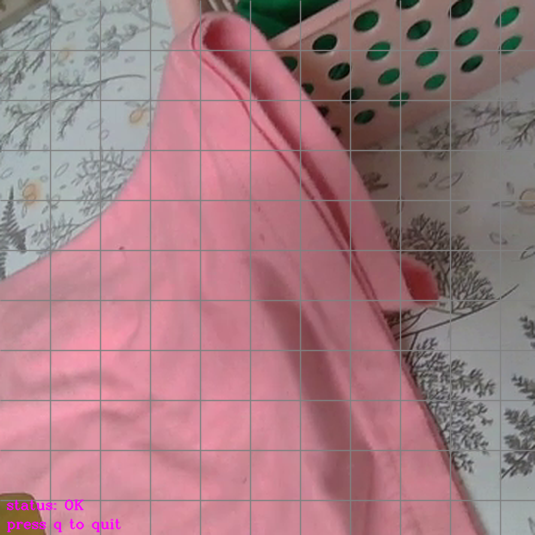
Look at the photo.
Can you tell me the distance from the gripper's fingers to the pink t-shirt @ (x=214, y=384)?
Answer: Around 15.7 cm, I'd say.
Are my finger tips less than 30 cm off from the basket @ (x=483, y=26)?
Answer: Yes
